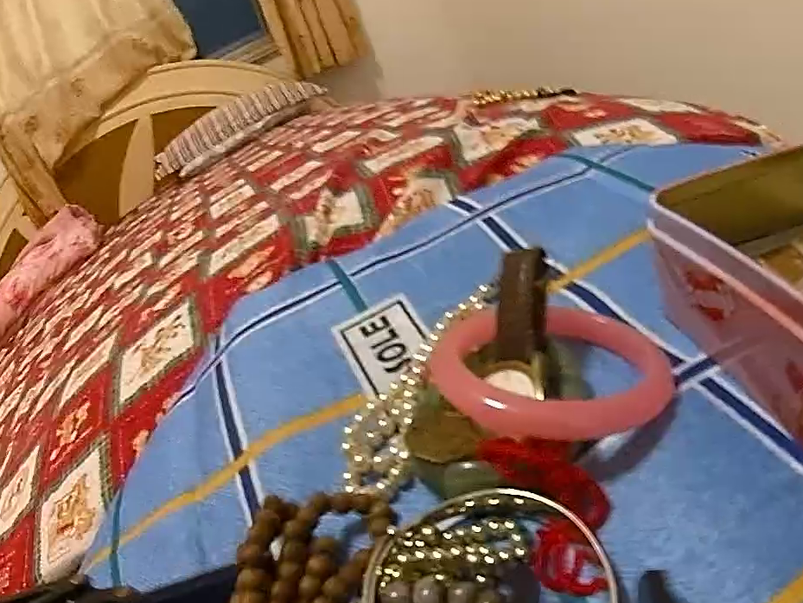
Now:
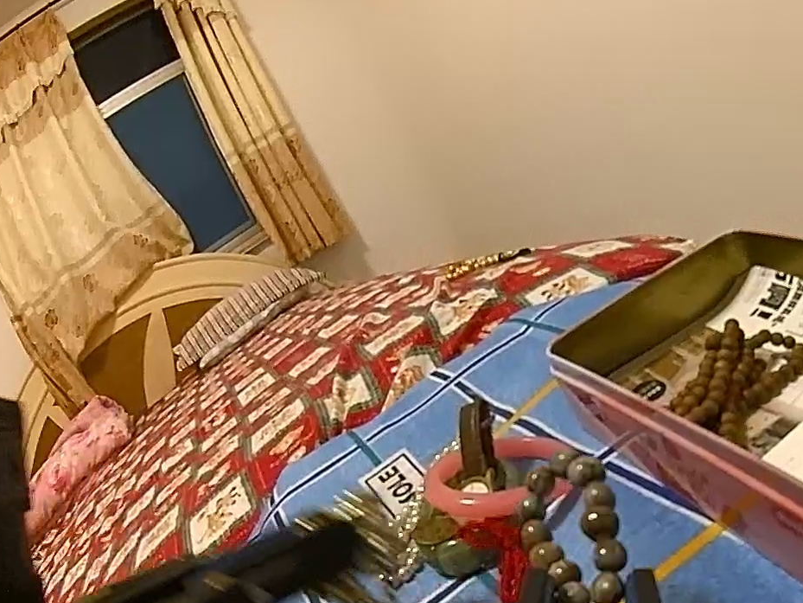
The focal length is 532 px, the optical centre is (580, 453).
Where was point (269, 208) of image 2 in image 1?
[284, 19]
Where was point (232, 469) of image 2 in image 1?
[182, 291]
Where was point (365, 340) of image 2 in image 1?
[366, 156]
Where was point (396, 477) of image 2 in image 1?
[385, 332]
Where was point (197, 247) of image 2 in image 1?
[199, 53]
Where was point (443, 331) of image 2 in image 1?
[467, 156]
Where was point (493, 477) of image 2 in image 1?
[543, 368]
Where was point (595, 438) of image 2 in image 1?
[688, 336]
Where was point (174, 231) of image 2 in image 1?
[177, 35]
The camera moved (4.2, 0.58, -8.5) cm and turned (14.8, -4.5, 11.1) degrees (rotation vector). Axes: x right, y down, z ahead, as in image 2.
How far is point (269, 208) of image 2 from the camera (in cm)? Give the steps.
In image 1: (284, 19)
Lens distortion: too large to triangulate
Estimated depth ≈ 171.4 cm
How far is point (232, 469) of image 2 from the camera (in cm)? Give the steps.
In image 1: (182, 291)
Lens distortion: too large to triangulate
Estimated depth ≈ 46.2 cm
